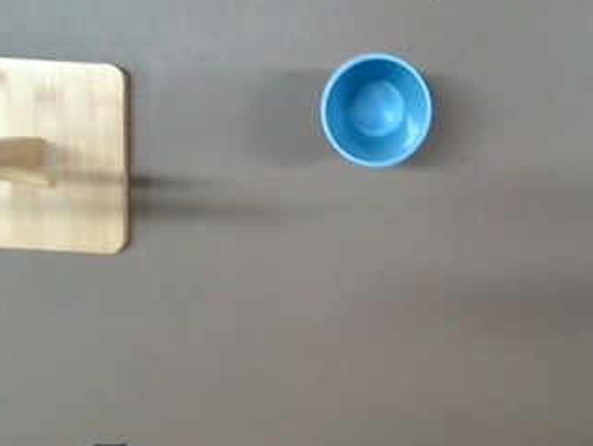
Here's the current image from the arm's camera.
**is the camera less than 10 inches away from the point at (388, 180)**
No

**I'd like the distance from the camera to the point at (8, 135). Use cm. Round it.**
~64 centimeters

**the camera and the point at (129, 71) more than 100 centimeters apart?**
No

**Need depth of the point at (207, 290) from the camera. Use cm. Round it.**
~66 centimeters

